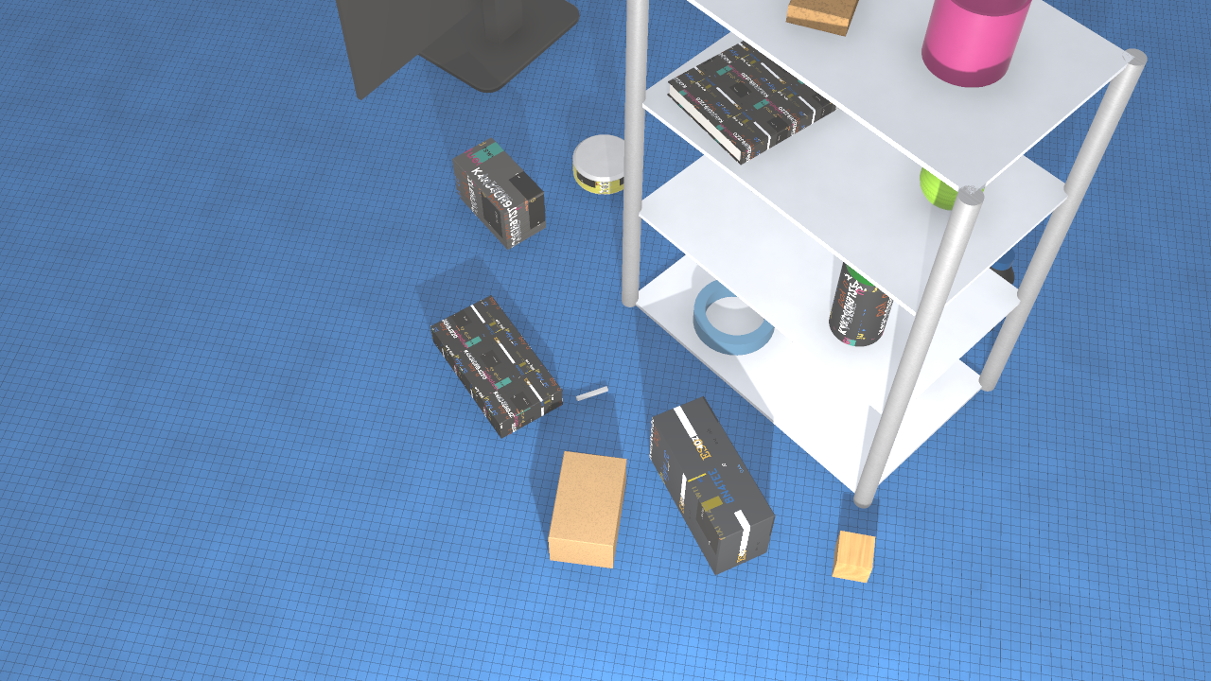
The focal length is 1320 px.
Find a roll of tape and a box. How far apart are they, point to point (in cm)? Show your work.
Roll of tape: at (721, 338), depth ~ 163.0 cm
Box: at (500, 193), depth ~ 170.0 cm
Offset in the image plane ~ 33.6 cm
Depth offset = 170.0 - 163.0 = 7.0 cm
Total distance = sqrt(offset in the image plane**2 + depth offset**2) = sqrt(33.6**2 + 7.0**2) = 34.3 cm
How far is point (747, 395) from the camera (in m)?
1.611
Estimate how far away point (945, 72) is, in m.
1.147
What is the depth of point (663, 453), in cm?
150.2
